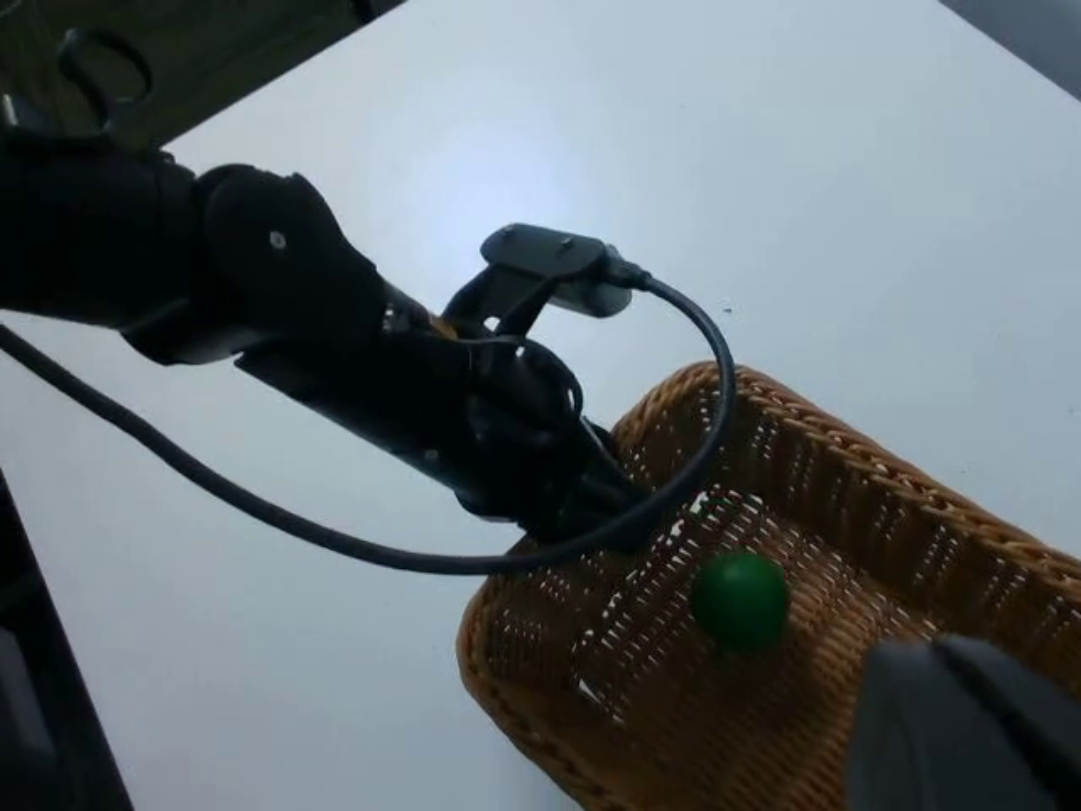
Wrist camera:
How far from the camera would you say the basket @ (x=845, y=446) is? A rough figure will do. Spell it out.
nineteen inches
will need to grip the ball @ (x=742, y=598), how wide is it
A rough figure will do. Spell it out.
two inches
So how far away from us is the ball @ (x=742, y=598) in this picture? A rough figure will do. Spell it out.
nineteen inches
